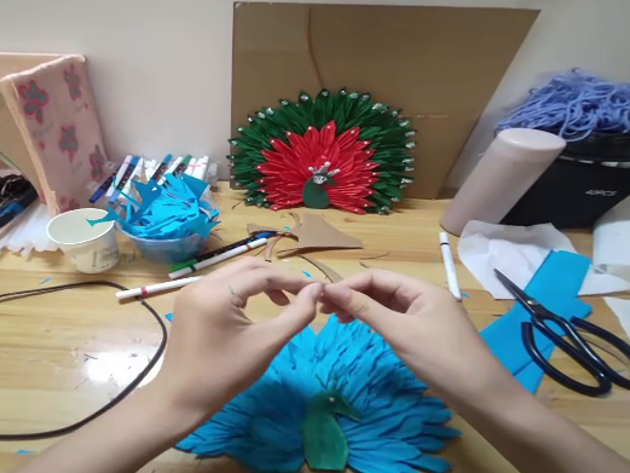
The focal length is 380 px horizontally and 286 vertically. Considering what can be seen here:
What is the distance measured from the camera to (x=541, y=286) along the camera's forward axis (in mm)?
478

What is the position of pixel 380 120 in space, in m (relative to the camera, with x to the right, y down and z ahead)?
(0.076, -0.188, 0.484)

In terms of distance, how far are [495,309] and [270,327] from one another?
312mm

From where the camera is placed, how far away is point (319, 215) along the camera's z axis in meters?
0.535

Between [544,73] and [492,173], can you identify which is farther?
[544,73]

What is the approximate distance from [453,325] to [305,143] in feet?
1.150

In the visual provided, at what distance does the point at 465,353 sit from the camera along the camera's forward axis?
23.1cm

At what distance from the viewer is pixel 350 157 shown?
19.97 inches

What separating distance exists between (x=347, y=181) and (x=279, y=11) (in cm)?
26.7

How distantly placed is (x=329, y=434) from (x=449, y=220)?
1.200ft

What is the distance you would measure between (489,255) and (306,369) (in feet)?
0.981

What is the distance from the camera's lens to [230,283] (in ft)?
0.671

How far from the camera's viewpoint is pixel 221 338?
193 millimetres

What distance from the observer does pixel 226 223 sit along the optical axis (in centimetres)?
48.7

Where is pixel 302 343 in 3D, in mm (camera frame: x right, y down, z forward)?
(-14, 128, 357)

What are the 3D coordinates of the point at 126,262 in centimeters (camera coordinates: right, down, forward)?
(-22.1, 4.2, 41.5)

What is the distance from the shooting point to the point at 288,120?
0.475m

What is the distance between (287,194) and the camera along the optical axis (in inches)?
20.68

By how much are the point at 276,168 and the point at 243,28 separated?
211 mm
